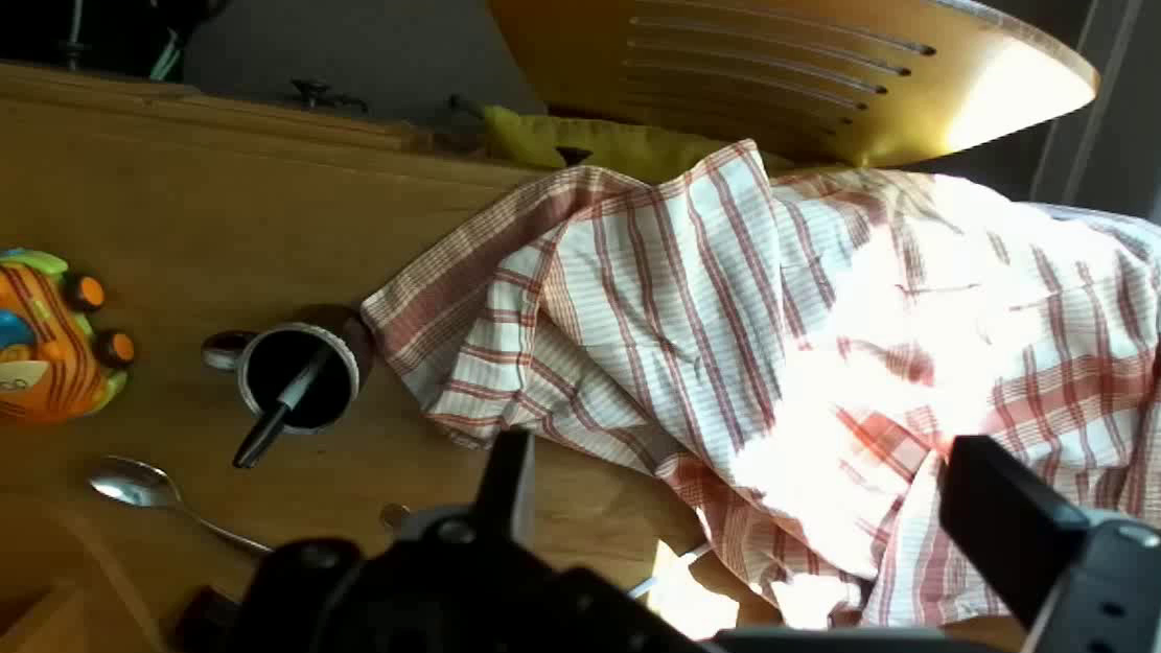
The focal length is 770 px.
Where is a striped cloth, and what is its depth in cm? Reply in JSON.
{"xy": [755, 332], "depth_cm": 54.7}
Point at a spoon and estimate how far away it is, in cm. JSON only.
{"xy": [128, 479], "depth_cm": 59.0}
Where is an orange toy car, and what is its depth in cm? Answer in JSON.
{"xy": [48, 367], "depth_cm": 51.2}
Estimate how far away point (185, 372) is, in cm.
57.7
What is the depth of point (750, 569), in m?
0.64
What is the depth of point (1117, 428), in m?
0.62
